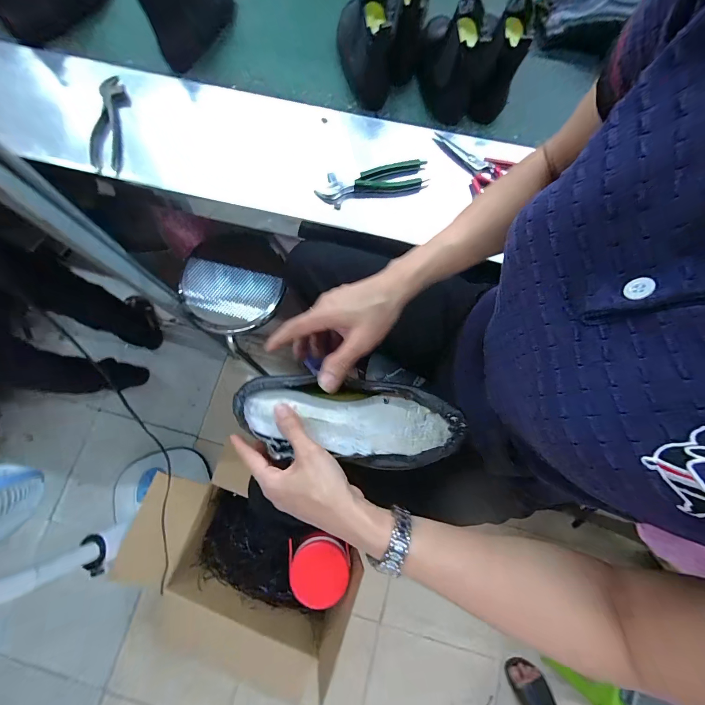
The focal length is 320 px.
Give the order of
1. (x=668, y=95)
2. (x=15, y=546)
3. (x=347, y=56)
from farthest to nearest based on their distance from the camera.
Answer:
(x=15, y=546), (x=347, y=56), (x=668, y=95)

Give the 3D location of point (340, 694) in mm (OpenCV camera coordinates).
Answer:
(-39, 1097, 1022)

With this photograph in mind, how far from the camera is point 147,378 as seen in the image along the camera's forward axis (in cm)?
121.5

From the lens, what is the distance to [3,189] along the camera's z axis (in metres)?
0.398

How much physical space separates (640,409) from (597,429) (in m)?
0.021

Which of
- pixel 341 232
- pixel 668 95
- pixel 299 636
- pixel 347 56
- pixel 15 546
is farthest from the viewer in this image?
pixel 15 546

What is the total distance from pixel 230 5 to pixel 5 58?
45.4 cm

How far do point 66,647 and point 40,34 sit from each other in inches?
65.29

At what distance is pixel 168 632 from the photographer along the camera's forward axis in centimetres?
100.6

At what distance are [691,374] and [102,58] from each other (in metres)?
0.958

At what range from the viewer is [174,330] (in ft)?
4.092

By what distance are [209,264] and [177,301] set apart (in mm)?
120

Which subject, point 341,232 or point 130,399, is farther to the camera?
point 130,399

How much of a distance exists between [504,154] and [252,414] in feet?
1.972

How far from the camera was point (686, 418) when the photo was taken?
14.2cm

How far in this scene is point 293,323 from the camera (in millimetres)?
324

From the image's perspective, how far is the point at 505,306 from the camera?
244 mm

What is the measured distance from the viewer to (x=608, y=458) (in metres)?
0.162

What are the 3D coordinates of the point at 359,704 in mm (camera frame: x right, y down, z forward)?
(23, 1118, 1011)

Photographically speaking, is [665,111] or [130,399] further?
[130,399]

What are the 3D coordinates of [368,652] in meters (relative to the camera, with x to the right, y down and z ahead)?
(0.054, 1.011, 1.074)

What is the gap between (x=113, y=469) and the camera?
117.8 cm

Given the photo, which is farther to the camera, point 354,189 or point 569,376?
point 354,189
